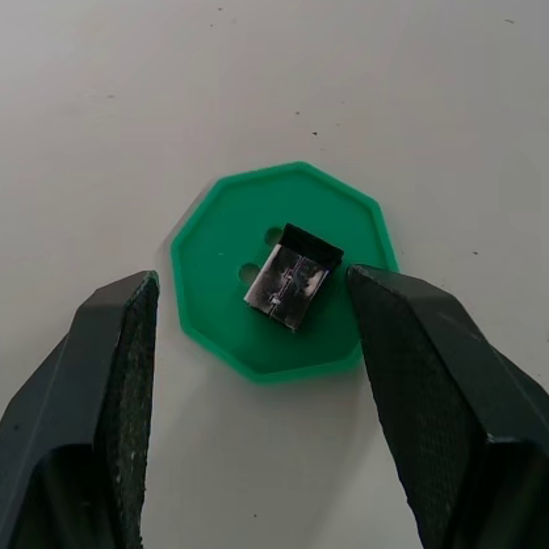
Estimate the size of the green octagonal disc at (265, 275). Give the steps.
Actual size ≈ 4.6 cm
Edges: (176, 290), (392, 254)
Size in pixels = √((392 − 176)² + (290 − 254)²) = 219 px
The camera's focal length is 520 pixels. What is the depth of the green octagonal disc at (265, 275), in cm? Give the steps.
Depth = focal length × actual size / size in pixels = 520 × 4.6 / 219 = 10.9 cm
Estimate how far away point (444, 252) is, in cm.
10.6
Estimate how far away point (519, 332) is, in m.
0.10
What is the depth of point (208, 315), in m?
0.11
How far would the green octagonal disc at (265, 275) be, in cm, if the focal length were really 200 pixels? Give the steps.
Depth = focal length × actual size / size in pixels = 200 × 4.6 / 219 = 4.2 cm
